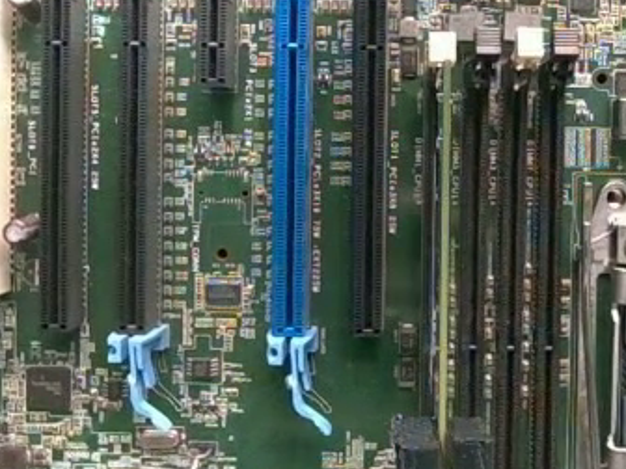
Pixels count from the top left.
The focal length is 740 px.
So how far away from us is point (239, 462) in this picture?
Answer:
21.2 cm.
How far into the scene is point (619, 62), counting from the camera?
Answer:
18.9 cm.
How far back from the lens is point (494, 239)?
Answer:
19.6 cm.
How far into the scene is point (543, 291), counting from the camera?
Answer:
19.5 cm.
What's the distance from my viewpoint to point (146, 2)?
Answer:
19.4 cm.
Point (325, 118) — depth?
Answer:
19.9 cm.
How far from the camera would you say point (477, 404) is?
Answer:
19.9 cm.
